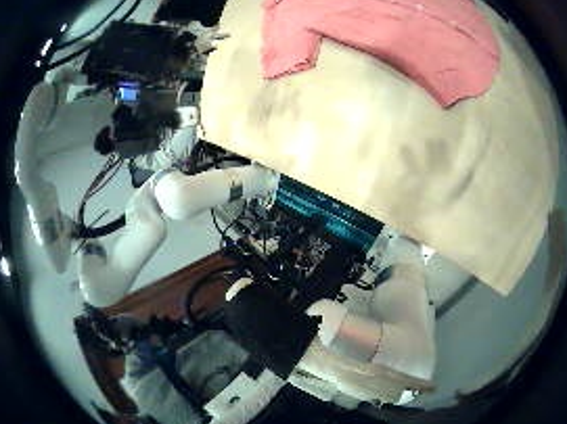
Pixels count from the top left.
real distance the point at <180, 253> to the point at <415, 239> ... 184.0 centimetres
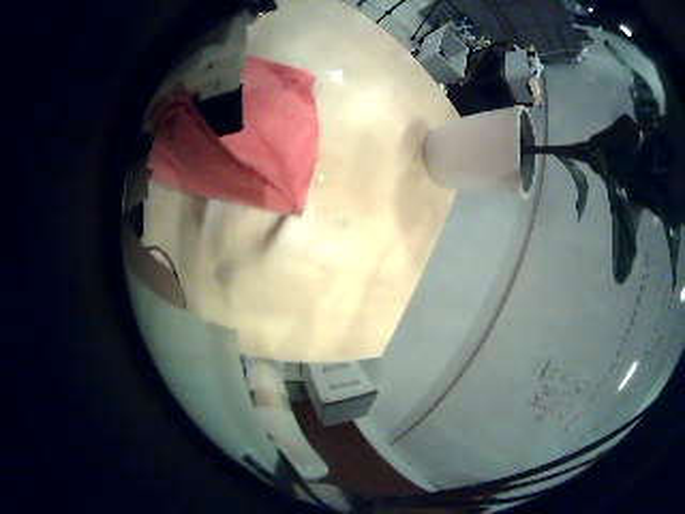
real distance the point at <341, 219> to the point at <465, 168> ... 24.9 centimetres
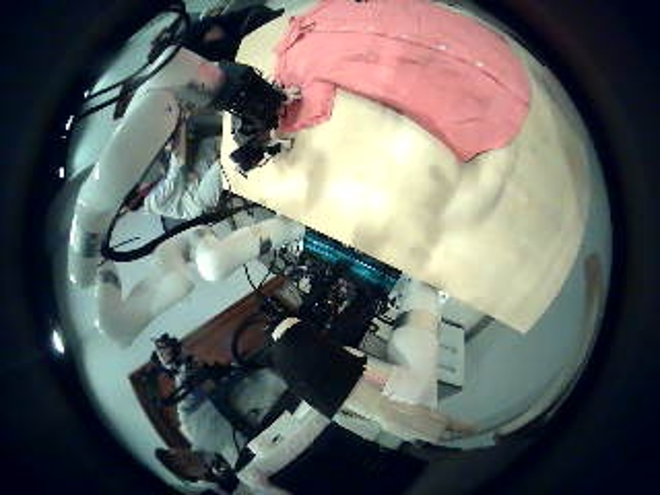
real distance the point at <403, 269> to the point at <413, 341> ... 16.3 centimetres
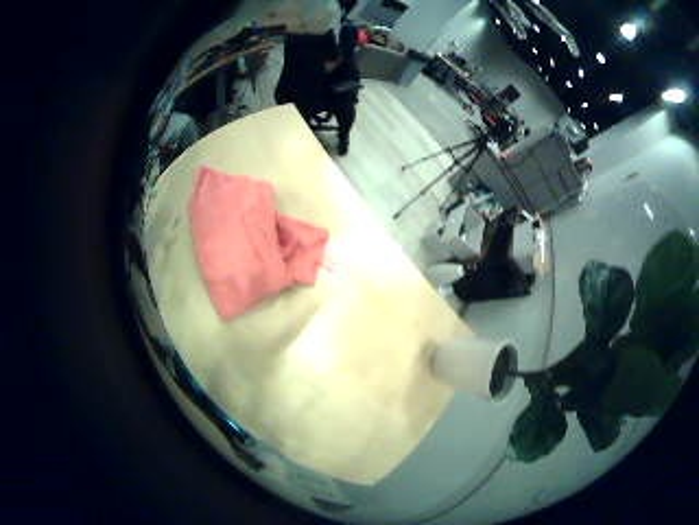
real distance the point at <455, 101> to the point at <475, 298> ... 552.9 centimetres
